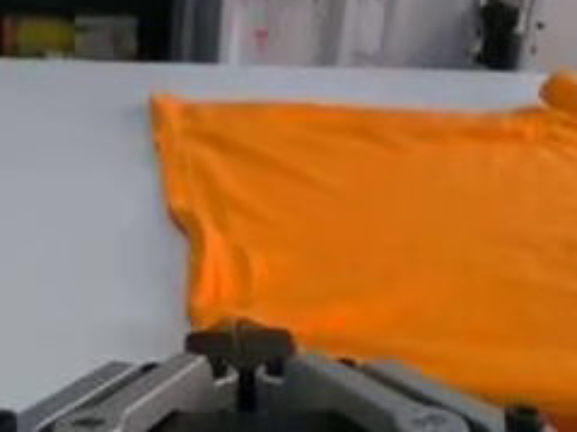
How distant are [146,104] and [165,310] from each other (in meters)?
0.273

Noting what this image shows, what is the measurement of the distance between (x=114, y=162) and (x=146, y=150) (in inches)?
1.13

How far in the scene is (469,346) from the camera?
35.7cm

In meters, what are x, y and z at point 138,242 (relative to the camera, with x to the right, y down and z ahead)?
(-0.080, 0.014, 0.416)

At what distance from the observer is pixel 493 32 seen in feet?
6.752

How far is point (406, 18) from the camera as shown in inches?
82.58

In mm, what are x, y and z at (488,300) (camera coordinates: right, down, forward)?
(95, 40, 404)

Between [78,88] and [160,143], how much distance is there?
0.136 meters

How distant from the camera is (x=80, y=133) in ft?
1.766

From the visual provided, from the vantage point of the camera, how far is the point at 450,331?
371mm

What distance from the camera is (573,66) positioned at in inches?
91.95

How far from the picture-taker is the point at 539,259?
447 mm

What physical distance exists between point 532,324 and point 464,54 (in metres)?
1.892

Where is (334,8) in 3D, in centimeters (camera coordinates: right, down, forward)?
(9.3, -44.2, 167.9)

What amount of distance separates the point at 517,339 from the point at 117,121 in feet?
1.049

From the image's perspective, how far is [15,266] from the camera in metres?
0.382

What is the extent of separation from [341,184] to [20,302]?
0.740ft

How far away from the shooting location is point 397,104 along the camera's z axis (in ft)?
2.160
